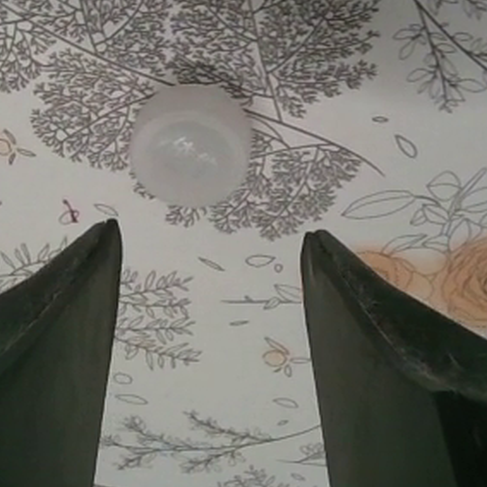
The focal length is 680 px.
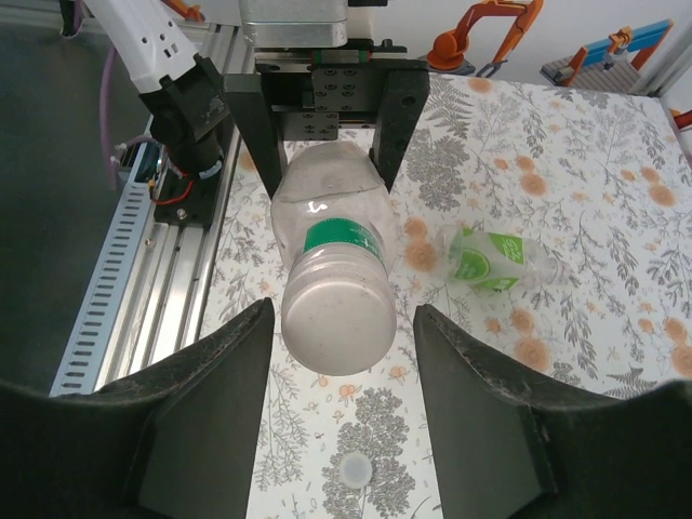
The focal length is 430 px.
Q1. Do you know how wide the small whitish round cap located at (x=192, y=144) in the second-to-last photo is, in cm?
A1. 3 centimetres

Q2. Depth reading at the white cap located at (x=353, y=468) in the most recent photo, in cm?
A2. 41 centimetres

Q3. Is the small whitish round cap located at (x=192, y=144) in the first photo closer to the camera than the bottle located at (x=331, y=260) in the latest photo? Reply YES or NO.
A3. NO

